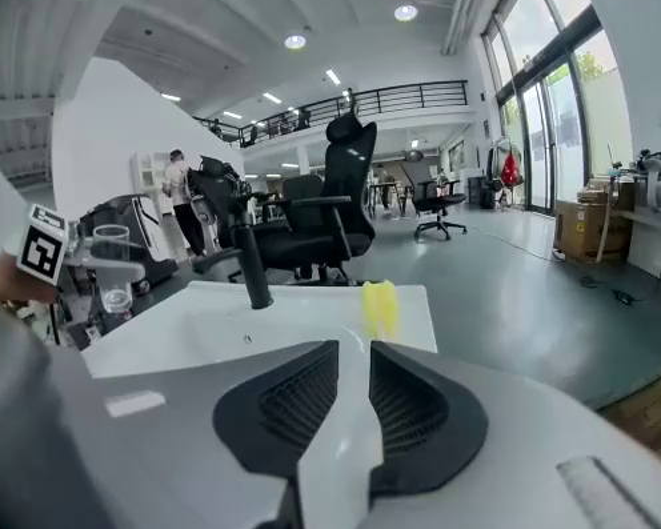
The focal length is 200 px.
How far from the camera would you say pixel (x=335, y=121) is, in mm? roughly 1040 mm
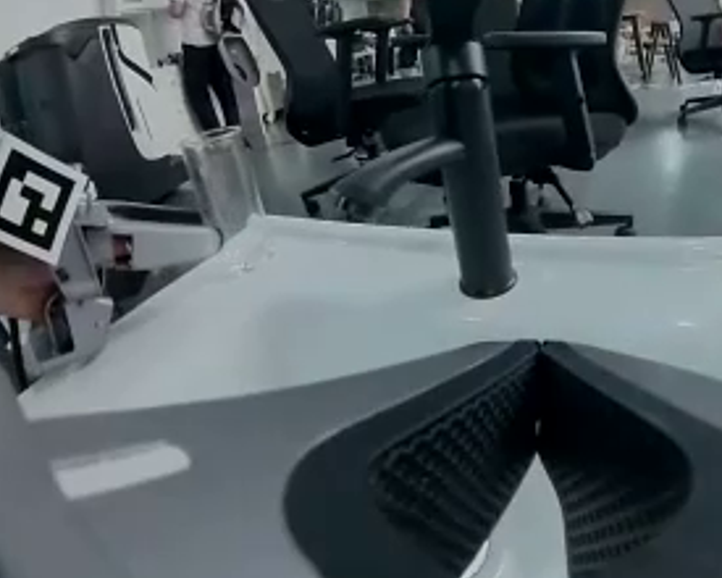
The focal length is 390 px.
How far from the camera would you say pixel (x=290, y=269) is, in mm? roughly 405 mm
